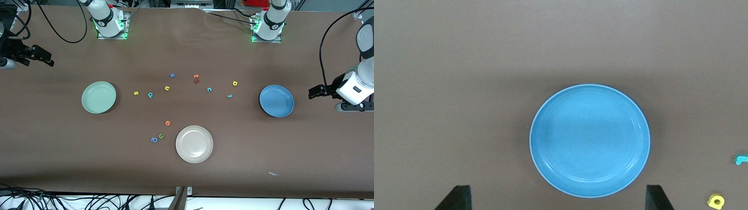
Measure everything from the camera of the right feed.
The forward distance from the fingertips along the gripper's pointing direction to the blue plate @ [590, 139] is 34 centimeters.
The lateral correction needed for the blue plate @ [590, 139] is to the right.
